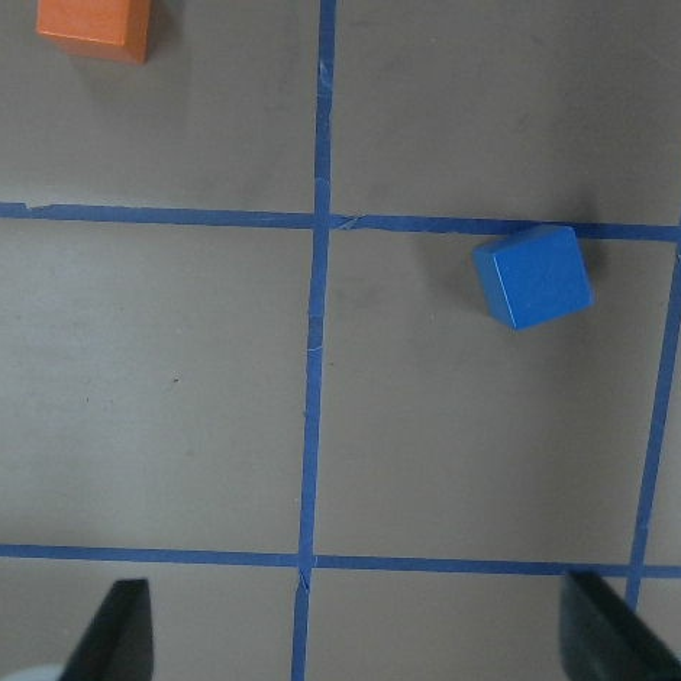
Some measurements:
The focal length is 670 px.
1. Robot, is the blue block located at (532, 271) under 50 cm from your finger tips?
Yes
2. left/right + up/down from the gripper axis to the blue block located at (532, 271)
Right: 12.1 cm, up: 7.6 cm
